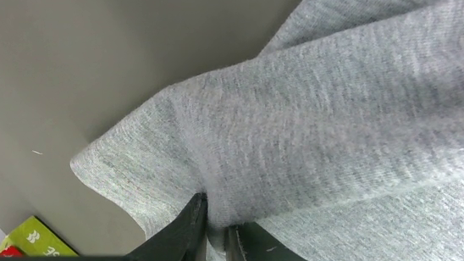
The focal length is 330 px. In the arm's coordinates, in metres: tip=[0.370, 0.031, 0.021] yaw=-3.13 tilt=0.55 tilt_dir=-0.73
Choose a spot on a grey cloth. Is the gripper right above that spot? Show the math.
Grey cloth: pixel (337, 139)
Where the gripper would land: (219, 195)
Error right in the image ~ 0.046 m
Error up in the image ~ 0.040 m
Image right, in the arm's axes = (cos(yaw), sin(yaw)) = (cos(-3.13), sin(-3.13)) = (-1.000, -0.012)
Image up, in the arm's axes = (-sin(yaw), cos(yaw)) = (0.012, -1.000)
Move = error right * image right + error up * image up = 0.046 * (-1.000, -0.012) + 0.040 * (0.012, -1.000) = (-0.046, -0.041) m
New position = tip + move = (0.370, 0.031) + (-0.046, -0.041) = (0.324, -0.010) m
Distance to move = sqrt((-0.046)**2 + (-0.041)**2) = 0.062 m
Lined up (within 0.02 m)? 0.062 >= 0.02, so no
